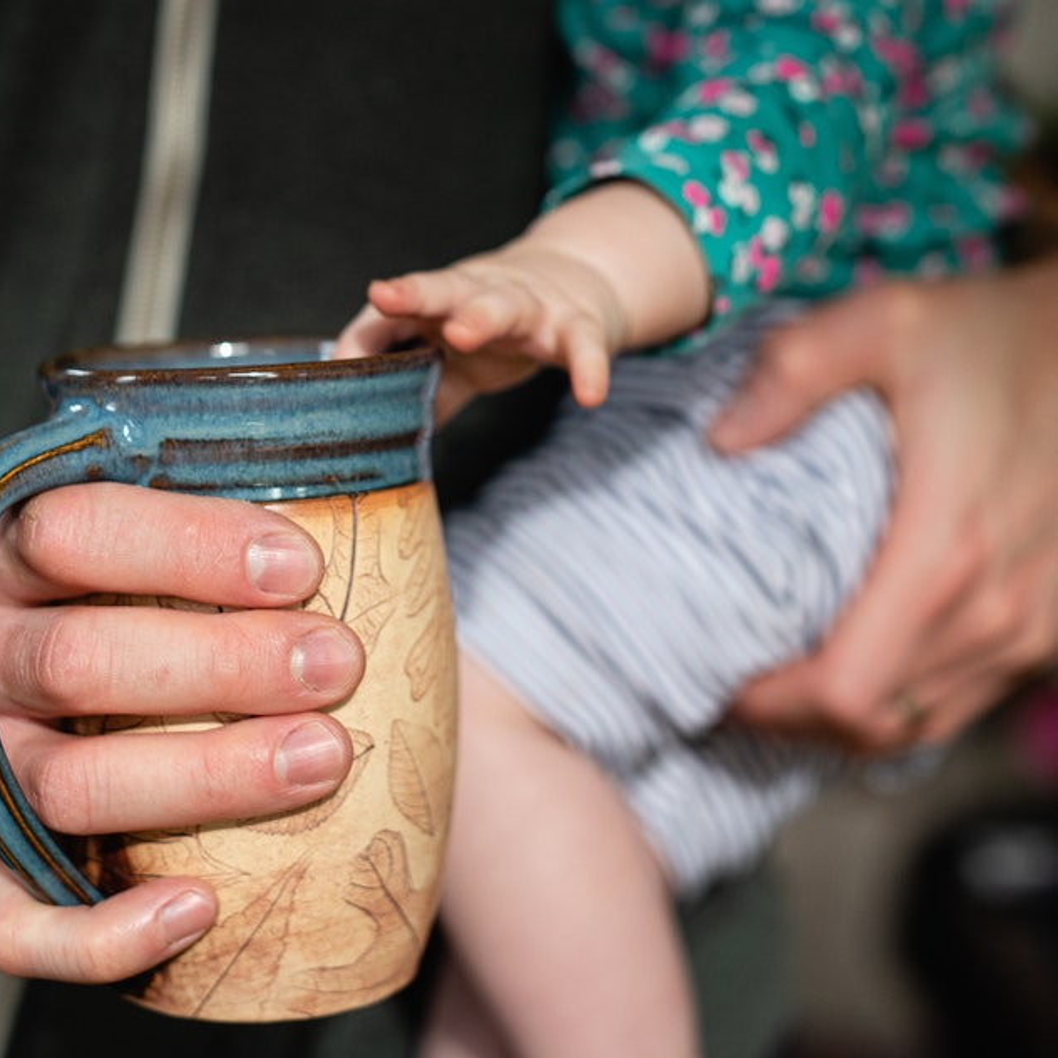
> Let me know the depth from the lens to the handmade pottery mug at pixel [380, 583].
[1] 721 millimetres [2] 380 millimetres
[2]
